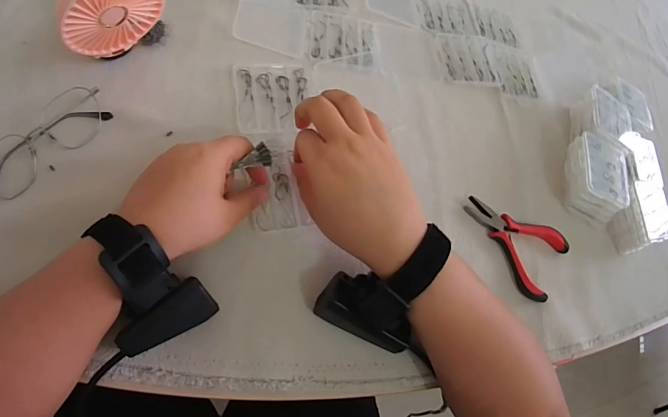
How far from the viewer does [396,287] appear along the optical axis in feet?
0.86

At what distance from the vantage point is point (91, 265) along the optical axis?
21.9cm

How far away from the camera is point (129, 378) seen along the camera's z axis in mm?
252

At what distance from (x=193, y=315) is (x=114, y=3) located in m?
0.23

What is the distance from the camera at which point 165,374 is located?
0.26 metres

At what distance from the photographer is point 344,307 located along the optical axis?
10.88 inches

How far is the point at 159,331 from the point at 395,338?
15.8 centimetres

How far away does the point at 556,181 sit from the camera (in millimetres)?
411

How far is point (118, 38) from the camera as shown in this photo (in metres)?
0.29

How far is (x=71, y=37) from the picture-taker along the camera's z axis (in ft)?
0.83

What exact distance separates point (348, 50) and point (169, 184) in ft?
0.79

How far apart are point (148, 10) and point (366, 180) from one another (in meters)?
0.22

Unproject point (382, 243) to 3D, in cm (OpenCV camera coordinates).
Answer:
(3.1, 2.2, 26.4)

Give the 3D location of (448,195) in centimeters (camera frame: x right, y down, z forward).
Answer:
(10.3, -1.0, 37.4)

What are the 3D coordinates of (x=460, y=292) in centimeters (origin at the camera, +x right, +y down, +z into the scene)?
(8.1, 5.5, 25.8)

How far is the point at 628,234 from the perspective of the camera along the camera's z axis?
1.288 feet
